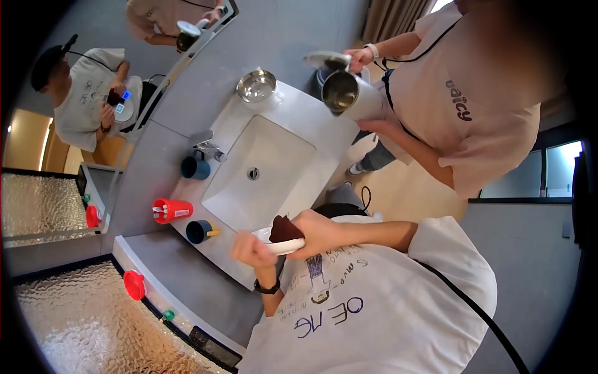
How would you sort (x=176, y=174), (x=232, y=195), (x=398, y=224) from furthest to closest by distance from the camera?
1. (x=232, y=195)
2. (x=176, y=174)
3. (x=398, y=224)

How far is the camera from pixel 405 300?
0.188m

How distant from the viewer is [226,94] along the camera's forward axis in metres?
0.640

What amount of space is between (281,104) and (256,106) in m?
0.106

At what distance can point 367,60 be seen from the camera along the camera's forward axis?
0.454m

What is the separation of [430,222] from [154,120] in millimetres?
744

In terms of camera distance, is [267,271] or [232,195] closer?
[267,271]

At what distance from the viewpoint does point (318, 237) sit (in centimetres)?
36.3

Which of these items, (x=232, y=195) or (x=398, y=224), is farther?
(x=232, y=195)

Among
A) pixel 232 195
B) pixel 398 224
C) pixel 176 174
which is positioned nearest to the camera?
pixel 398 224

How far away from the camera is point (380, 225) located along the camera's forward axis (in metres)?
0.372

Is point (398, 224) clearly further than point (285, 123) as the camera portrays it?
No

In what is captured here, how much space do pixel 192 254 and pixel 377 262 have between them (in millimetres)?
721

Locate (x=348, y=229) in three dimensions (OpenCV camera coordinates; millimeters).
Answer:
(111, 60, 371)

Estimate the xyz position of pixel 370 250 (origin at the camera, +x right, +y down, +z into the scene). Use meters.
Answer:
(0.144, 0.096, 0.332)

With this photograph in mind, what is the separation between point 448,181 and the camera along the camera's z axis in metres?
0.407

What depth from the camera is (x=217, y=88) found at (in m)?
0.579

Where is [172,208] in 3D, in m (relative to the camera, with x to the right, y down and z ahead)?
(-0.433, 0.035, 0.589)

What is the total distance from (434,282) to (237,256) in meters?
0.348

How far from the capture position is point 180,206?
2.141 ft

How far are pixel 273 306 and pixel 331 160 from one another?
528mm

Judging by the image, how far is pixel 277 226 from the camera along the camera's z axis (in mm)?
371

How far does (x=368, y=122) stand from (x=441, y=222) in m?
0.381
